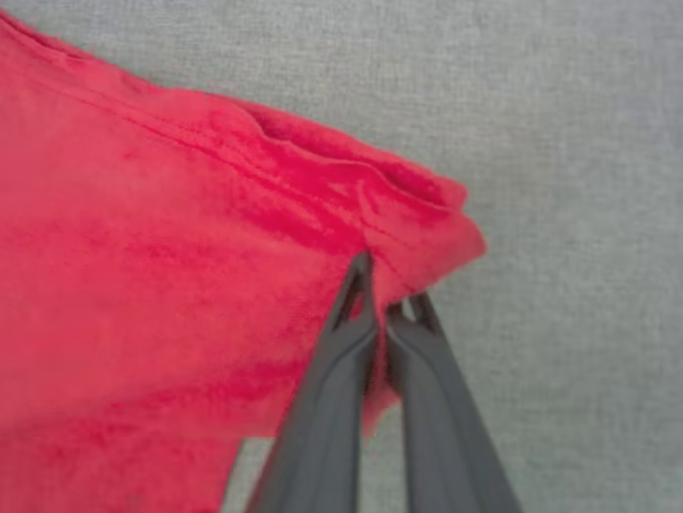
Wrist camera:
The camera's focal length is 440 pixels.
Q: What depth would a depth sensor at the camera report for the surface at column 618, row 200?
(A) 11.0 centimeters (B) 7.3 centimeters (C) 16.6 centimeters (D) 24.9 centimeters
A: C
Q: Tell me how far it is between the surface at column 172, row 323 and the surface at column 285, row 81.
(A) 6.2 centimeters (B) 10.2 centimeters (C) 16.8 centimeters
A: B
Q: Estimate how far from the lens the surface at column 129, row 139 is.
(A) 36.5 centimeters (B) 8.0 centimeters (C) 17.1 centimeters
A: C
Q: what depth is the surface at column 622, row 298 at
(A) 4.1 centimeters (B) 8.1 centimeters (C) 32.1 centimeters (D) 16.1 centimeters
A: D
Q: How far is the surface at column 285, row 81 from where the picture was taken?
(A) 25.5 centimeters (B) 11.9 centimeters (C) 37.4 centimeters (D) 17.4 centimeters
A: D
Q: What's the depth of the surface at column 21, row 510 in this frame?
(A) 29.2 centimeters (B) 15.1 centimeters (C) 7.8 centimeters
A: B
